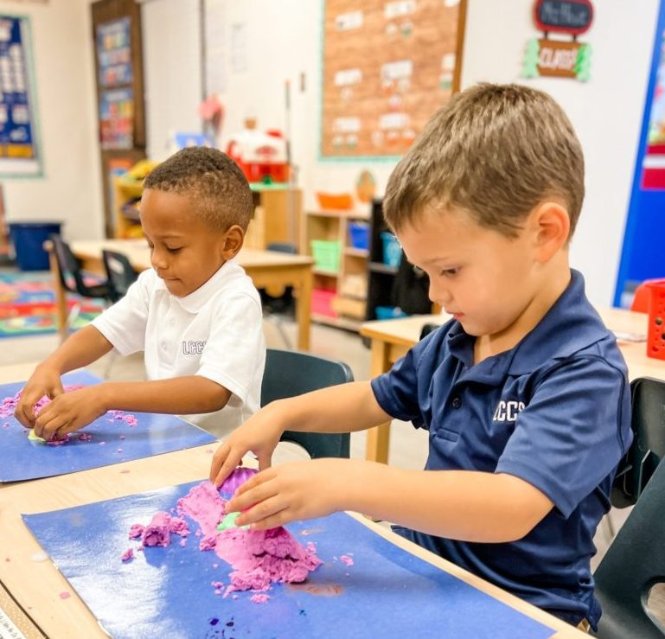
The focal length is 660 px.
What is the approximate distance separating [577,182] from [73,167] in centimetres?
856

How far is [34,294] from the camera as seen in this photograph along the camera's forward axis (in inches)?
240

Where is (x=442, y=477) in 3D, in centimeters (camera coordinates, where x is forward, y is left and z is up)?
(68, -11, -16)

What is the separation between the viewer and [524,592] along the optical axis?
77 centimetres

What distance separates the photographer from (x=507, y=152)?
0.69 meters

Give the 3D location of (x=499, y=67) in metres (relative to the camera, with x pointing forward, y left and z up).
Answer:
(2.71, -0.69, 1.04)

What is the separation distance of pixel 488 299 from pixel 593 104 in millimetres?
2511

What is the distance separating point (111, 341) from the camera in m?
1.47

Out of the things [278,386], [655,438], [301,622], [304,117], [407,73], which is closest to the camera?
[301,622]

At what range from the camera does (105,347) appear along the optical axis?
1.46 m

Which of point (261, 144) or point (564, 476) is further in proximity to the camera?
point (261, 144)

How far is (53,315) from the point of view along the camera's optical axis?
523cm

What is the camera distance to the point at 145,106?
24.2ft

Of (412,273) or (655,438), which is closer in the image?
(655,438)

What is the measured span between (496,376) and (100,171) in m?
8.43

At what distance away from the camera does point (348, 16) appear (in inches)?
189

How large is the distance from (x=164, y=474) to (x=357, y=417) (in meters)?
0.30

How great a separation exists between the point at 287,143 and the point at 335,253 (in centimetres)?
111

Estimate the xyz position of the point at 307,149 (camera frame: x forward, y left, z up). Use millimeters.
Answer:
(5367, 205, 1393)

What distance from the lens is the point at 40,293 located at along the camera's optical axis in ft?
20.1

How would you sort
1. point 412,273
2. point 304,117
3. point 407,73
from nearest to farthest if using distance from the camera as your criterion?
1. point 412,273
2. point 407,73
3. point 304,117

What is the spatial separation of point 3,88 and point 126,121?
1454 mm

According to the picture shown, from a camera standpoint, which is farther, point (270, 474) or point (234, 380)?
point (234, 380)
